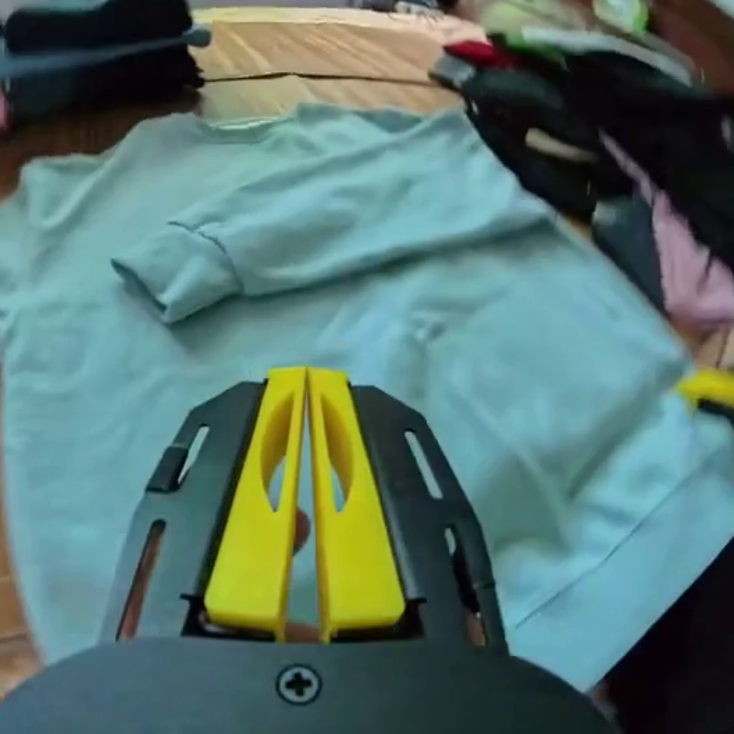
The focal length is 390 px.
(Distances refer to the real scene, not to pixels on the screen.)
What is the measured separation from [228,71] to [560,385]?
2.985 ft

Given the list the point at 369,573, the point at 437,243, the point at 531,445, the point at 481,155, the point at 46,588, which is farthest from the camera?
the point at 481,155

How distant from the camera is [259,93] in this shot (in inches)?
25.74

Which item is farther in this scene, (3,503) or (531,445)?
(531,445)

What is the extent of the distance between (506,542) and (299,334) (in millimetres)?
249

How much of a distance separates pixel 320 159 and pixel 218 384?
0.386 metres

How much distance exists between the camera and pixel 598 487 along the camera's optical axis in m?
0.336

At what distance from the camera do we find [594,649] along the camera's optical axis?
0.730 ft

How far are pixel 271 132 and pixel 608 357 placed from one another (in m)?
0.555

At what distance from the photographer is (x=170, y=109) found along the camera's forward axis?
564 millimetres

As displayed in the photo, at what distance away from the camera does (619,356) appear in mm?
422

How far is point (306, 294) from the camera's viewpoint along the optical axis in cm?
37.1

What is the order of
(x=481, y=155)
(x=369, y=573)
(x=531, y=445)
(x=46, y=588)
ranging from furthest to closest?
(x=481, y=155) → (x=531, y=445) → (x=46, y=588) → (x=369, y=573)

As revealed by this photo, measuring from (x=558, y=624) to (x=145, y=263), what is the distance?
1.548ft

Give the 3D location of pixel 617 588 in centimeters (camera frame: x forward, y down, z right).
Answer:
(25.7, 17.4, 21.2)

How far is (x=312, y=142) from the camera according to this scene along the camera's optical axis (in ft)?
1.771

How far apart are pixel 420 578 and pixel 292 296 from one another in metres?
0.327

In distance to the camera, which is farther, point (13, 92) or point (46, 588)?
point (13, 92)

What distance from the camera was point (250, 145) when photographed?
512 mm

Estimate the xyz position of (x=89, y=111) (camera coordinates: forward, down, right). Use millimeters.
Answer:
(526, -499, -501)

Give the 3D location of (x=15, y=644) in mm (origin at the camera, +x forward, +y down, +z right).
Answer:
(155, 198, -235)

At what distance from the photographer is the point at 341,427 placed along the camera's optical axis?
102mm

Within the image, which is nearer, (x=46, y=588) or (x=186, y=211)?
(x=46, y=588)
